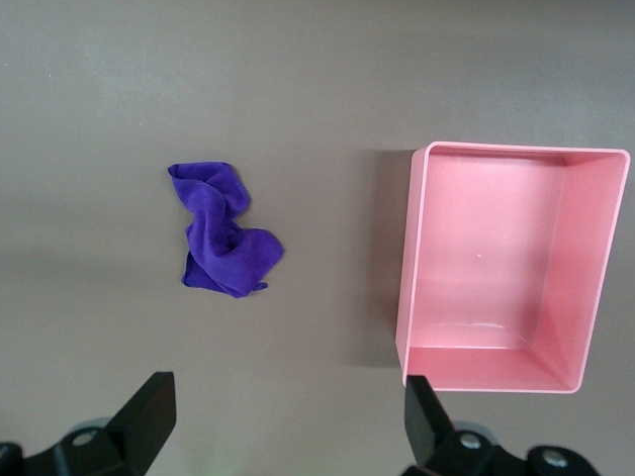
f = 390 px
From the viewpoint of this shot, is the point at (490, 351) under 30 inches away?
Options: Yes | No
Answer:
Yes
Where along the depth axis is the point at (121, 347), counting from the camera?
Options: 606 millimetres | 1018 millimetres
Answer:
606 millimetres
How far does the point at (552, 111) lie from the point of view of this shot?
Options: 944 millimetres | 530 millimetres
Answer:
530 millimetres
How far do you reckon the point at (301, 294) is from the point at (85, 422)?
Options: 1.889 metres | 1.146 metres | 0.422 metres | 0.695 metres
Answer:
0.422 metres
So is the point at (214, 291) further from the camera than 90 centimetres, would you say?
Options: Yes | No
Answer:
No
